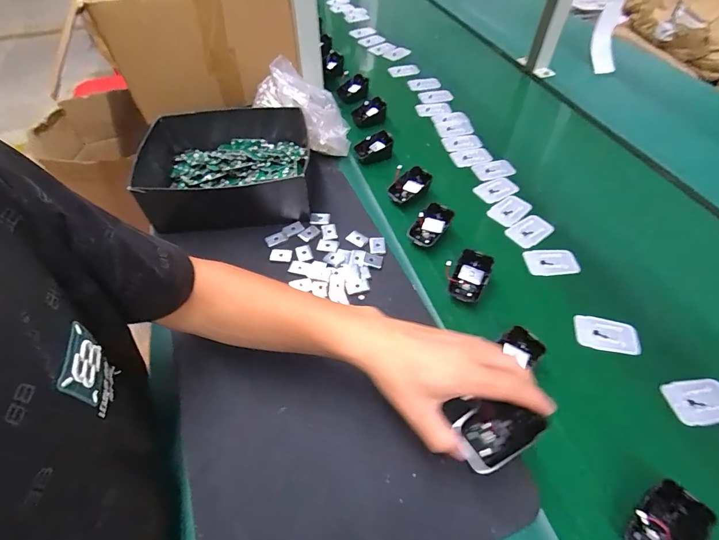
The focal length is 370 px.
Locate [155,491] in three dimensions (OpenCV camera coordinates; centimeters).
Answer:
(-15.9, 17.3, 28.7)

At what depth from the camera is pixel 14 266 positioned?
0.660 ft

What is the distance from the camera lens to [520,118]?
1005 millimetres

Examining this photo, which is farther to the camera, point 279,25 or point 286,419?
point 279,25

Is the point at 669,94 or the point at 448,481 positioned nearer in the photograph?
the point at 448,481

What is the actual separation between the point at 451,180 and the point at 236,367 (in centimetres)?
46.3

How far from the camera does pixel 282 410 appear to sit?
38.9cm

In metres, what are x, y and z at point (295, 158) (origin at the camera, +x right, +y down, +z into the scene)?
(-0.107, -0.185, 0.610)

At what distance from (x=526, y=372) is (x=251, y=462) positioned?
10.62 inches

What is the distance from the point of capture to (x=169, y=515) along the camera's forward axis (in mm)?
301

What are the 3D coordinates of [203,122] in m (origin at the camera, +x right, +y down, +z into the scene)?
(-0.266, -0.252, 0.628)

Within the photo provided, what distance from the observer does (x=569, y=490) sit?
35.0cm

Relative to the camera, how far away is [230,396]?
39.5cm

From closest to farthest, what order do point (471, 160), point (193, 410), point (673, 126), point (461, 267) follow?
point (193, 410) → point (461, 267) → point (471, 160) → point (673, 126)

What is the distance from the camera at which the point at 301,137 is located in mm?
633

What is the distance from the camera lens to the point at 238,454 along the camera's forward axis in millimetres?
362

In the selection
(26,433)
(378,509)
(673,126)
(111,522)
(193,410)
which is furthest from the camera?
(673,126)

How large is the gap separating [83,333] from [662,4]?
76.89 inches

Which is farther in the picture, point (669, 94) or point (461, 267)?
point (669, 94)

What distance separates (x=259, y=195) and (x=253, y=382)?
25.4 cm

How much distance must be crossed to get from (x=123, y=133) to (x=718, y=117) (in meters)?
1.642

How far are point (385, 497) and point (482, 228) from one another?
39.7cm

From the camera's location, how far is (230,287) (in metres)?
0.356
